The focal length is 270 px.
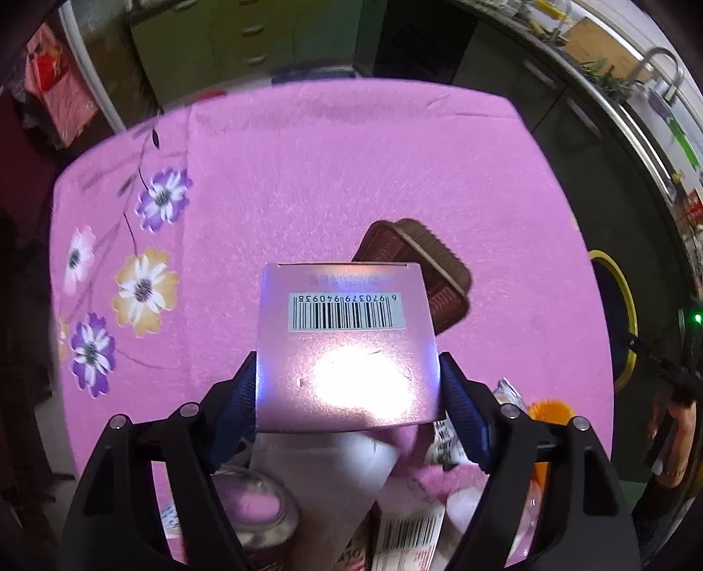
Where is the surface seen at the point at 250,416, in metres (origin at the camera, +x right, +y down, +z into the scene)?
(-0.036, 0.047, 0.086)

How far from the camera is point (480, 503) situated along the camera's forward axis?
4.2cm

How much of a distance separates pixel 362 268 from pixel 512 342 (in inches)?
6.22

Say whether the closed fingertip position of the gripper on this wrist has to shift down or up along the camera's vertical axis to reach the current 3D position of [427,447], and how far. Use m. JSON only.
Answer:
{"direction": "down", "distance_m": 0.078}

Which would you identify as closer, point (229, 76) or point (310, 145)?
point (310, 145)

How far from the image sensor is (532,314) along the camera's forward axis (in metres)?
0.200

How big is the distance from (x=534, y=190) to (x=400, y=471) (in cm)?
31.0

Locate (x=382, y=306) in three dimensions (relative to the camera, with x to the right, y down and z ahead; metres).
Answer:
(0.013, 0.008, 0.110)

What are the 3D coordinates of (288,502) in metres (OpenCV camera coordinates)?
(-0.033, 0.118, 0.111)

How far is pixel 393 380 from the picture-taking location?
0.097m

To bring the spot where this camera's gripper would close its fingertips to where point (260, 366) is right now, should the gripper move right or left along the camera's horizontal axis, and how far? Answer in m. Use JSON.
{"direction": "left", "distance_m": 0.032}

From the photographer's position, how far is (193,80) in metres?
1.008

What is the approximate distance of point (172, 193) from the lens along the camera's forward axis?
196 mm

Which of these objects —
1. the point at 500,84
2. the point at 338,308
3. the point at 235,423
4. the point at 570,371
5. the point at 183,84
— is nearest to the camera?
the point at 235,423

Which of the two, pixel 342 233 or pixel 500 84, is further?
pixel 500 84

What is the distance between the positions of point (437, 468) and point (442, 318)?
117 millimetres

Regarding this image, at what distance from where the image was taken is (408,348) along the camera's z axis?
0.103 m

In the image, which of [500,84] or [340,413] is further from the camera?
[500,84]

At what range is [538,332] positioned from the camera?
19.6 centimetres

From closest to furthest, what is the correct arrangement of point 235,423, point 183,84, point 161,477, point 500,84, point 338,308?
point 235,423 → point 338,308 → point 161,477 → point 500,84 → point 183,84

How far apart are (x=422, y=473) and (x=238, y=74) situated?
1840 millimetres

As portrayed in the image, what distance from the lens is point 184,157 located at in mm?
201

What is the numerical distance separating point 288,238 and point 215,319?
0.080m

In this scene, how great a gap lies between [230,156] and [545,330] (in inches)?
12.89

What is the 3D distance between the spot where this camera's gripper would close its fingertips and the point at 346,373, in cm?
3.5

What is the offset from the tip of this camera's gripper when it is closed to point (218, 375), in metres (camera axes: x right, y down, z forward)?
(-0.089, 0.025, 0.032)

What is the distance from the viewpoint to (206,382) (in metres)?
0.160
